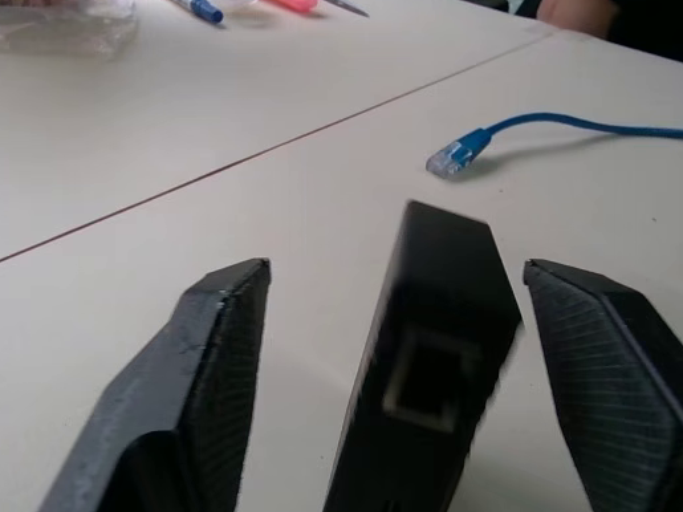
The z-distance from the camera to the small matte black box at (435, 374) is 73mm.
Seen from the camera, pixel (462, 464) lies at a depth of 79mm.
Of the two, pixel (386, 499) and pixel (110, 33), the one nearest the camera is pixel (386, 499).
